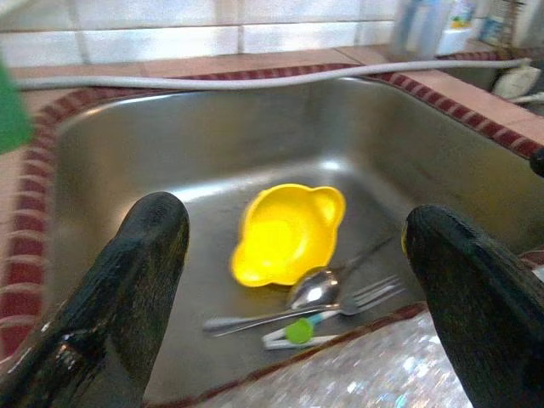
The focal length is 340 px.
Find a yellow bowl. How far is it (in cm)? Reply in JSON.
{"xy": [284, 234], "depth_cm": 38.7}
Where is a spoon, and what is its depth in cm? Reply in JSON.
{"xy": [309, 288], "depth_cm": 35.1}
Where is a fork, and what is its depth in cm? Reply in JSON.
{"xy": [373, 294], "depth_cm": 36.5}
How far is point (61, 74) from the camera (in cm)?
35.9
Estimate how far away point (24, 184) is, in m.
0.224
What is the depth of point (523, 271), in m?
0.066
